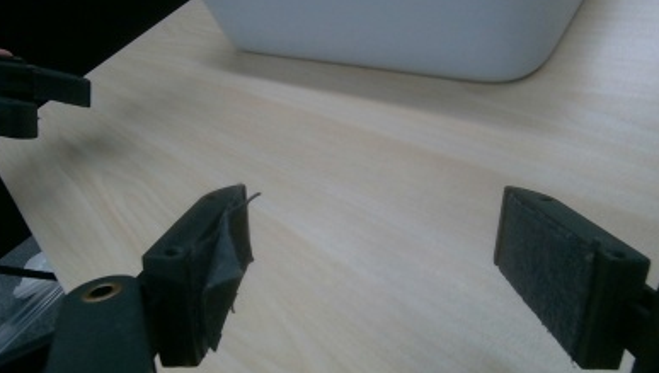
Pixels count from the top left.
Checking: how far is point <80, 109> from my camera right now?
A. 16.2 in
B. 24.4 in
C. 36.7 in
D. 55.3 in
A
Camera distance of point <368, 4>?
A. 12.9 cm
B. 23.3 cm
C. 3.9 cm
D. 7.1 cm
B
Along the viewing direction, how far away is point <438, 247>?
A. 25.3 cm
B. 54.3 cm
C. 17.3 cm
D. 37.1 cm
C
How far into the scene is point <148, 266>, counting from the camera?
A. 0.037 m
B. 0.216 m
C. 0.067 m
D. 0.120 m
C
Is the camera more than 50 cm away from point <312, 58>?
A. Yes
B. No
B
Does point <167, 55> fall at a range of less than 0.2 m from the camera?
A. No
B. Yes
A
